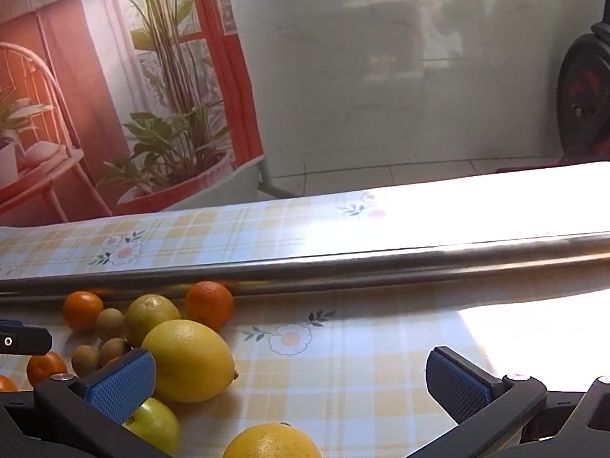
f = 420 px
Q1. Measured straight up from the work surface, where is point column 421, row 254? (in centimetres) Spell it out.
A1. three centimetres

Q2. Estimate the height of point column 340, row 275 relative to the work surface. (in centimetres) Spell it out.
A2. two centimetres

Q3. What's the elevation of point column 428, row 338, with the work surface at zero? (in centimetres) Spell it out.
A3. zero centimetres

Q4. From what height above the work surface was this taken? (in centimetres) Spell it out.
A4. twenty-three centimetres

